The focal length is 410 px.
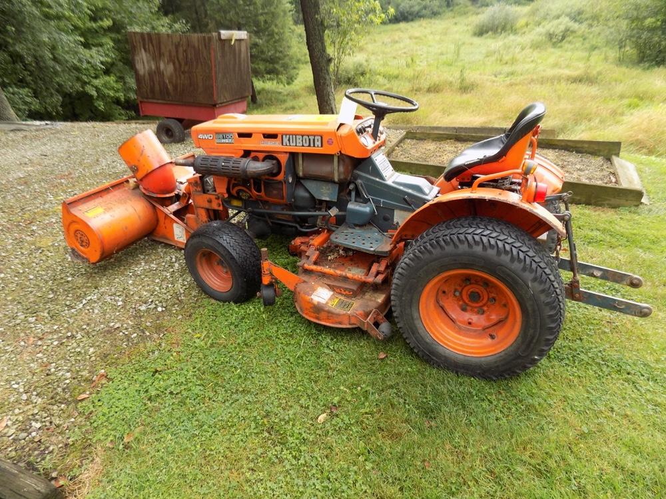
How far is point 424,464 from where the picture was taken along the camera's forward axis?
2.04 meters

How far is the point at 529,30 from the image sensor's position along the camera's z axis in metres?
19.4

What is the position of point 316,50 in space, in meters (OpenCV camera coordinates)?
(-0.29, -3.51, 7.20)

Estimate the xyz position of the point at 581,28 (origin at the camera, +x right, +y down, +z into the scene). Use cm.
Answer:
(1034, -920, 1700)

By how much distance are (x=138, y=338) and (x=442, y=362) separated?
83.5 inches

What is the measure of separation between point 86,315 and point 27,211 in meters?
2.51

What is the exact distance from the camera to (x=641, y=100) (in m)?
8.74

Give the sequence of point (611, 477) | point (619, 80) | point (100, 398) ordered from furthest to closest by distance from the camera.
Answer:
point (619, 80)
point (100, 398)
point (611, 477)

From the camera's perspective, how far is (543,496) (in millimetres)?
1883

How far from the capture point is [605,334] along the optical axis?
278 centimetres

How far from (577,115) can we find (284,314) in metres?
7.98

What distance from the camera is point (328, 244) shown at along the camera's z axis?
10.3ft

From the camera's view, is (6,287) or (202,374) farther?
(6,287)

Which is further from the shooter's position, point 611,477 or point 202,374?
point 202,374

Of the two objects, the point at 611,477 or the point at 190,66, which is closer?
the point at 611,477

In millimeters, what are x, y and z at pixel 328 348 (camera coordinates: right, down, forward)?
(-34, 665, 2744)

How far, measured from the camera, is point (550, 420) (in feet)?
7.27

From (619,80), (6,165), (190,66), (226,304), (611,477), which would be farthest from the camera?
(619,80)

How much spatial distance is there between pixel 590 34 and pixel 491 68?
584cm

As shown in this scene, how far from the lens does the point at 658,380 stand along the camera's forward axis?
7.98ft

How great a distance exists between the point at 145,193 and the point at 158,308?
3.63ft

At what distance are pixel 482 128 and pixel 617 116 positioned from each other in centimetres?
298

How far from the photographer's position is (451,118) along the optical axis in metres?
8.71
